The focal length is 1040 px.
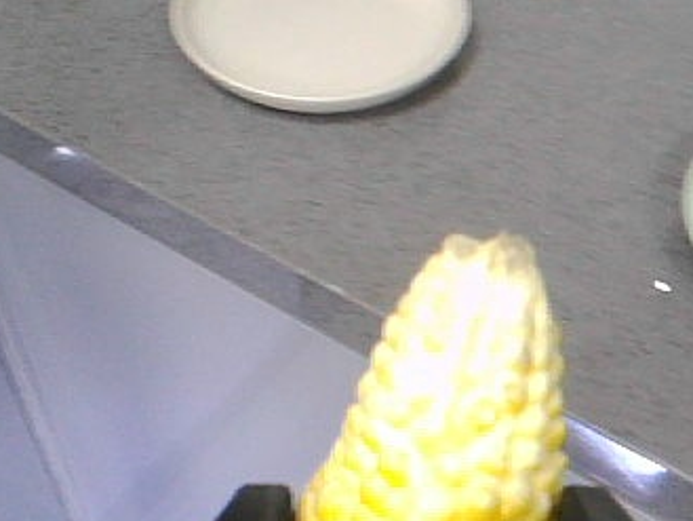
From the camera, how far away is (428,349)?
0.110m

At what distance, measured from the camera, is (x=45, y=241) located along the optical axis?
0.784 m

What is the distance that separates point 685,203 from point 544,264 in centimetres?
9.3

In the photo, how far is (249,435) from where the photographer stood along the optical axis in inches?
31.50

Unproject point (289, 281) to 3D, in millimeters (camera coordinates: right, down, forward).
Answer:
(-33, 12, 606)

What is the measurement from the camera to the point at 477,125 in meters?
0.680

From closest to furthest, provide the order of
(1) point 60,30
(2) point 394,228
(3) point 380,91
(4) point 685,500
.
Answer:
(4) point 685,500 < (2) point 394,228 < (3) point 380,91 < (1) point 60,30

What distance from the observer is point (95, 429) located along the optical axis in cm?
100.0

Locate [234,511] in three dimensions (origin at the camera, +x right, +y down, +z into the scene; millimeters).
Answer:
(-11, 26, 107)

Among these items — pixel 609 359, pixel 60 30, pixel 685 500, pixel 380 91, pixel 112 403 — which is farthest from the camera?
pixel 112 403

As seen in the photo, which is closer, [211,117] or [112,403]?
[211,117]

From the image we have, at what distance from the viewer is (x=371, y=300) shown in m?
0.580

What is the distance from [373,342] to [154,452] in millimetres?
416

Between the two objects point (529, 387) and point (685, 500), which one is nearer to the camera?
point (529, 387)

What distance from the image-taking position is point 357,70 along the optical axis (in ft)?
2.316

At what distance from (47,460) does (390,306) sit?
2.329ft

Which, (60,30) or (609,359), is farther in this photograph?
(60,30)

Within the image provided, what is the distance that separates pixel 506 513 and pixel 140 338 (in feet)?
2.343

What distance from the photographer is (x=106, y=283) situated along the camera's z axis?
767 mm

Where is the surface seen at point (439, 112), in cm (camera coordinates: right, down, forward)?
(6.1, -9.7, 69.0)

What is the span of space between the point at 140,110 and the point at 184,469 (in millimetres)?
368

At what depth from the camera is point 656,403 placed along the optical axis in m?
0.530
